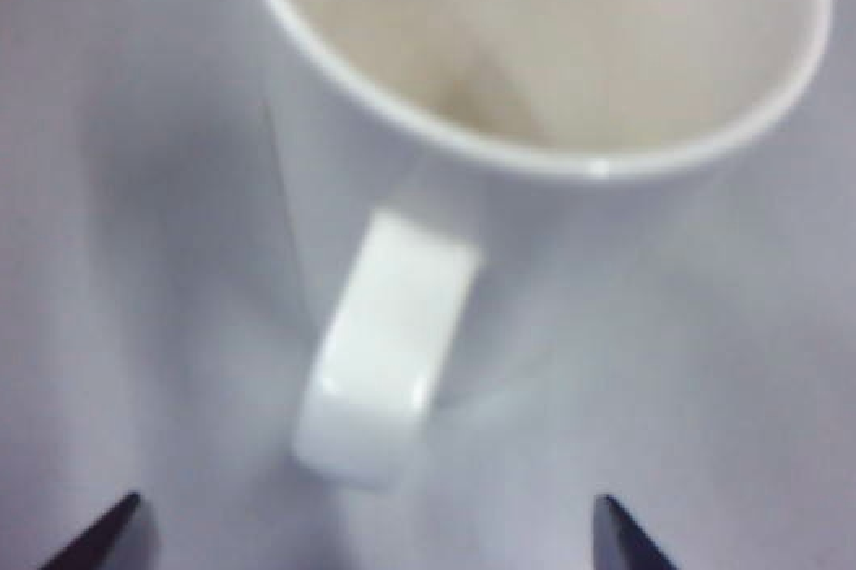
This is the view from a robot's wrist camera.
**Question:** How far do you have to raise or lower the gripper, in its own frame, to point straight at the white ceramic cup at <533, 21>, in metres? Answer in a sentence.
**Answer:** For the arm to point straight at the white ceramic cup at <533, 21>, its up/down shift in the tool frame is 0.039 metres up.

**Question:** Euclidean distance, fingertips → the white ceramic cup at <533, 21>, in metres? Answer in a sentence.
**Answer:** From the end effector fingertips to the white ceramic cup at <533, 21> it is 0.103 metres.

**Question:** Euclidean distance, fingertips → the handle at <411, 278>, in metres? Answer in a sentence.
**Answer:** From the end effector fingertips to the handle at <411, 278> it is 0.030 metres.

